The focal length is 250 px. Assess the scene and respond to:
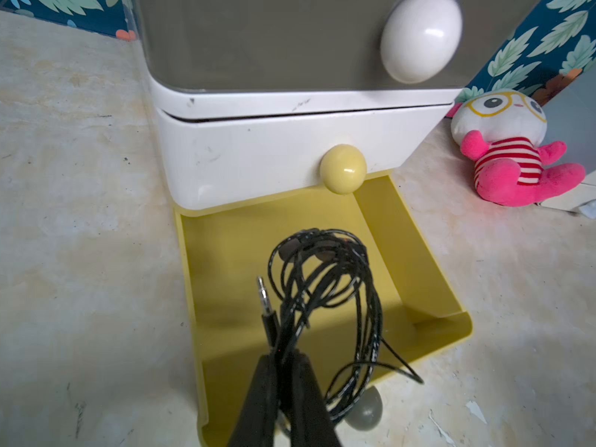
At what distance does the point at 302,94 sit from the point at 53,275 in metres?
0.21

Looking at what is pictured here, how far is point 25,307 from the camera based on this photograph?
0.524 ft

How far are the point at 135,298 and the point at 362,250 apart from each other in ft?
0.56

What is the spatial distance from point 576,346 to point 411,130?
13.04 inches

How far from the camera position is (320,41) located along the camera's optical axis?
0.10 metres

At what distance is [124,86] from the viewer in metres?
0.28

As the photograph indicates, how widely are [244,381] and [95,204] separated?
18.4 centimetres

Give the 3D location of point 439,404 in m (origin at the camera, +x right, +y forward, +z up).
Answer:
(0.120, 0.217, -0.145)

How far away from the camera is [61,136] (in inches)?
8.90

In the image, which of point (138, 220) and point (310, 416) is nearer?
point (310, 416)

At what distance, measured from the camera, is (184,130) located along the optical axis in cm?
10.5

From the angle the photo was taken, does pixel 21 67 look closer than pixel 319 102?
No

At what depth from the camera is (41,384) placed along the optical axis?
5.71 inches

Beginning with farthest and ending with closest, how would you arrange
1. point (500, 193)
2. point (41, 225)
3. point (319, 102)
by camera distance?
point (500, 193), point (41, 225), point (319, 102)

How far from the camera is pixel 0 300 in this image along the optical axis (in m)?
0.16

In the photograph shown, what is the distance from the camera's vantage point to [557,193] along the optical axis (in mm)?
348

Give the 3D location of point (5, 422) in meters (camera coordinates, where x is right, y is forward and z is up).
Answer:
(-0.166, 0.133, -0.106)

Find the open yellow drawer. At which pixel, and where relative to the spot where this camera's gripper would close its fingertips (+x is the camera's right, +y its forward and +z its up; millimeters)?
(425, 278), offset (113, 125, 6)
